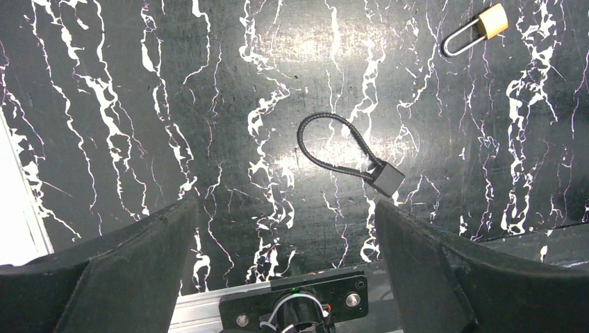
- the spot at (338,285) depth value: 408 mm
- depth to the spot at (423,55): 342 mm
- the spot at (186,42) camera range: 305 mm
